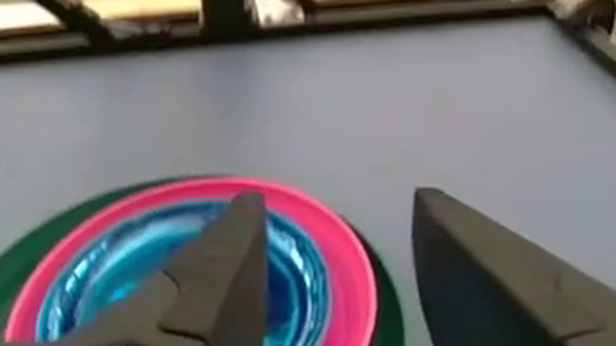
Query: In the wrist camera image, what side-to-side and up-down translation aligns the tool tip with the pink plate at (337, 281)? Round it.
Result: right 2 centimetres, then down 14 centimetres
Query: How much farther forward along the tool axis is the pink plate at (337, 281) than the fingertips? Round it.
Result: 18 centimetres
